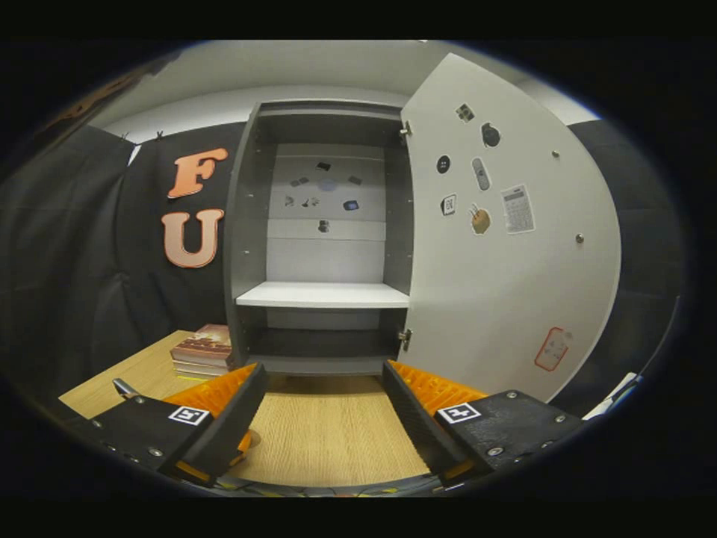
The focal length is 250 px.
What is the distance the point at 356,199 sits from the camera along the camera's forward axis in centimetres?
81.1

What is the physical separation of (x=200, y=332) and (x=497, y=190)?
95.2 centimetres

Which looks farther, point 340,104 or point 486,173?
point 340,104

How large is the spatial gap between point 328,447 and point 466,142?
2.262ft

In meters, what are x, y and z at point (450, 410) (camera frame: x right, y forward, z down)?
(0.039, 0.073, 0.062)

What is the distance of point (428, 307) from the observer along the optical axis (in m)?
0.426

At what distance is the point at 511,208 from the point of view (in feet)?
0.681

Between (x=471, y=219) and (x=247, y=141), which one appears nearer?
(x=471, y=219)

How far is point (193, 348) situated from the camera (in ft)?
1.843

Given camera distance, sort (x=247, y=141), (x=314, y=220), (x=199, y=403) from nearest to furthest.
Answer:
(x=199, y=403) < (x=247, y=141) < (x=314, y=220)

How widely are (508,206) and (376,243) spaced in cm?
62.4

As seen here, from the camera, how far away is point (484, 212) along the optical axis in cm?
25.9

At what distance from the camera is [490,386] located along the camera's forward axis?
219 mm

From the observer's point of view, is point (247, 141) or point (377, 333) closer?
point (247, 141)

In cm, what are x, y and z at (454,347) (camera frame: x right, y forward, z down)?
(14.9, 32.1, 13.1)

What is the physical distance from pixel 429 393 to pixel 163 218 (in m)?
1.200

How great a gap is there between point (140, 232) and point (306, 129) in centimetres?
94.6

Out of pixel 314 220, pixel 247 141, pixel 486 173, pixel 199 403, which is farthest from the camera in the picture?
pixel 314 220

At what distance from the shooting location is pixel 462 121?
0.864 ft

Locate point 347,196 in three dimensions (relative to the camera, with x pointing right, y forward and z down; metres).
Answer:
(-0.032, 0.805, -0.292)

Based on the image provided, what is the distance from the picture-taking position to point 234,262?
1.420 feet

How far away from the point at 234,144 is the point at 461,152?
3.308ft

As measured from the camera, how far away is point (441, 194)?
37.4cm
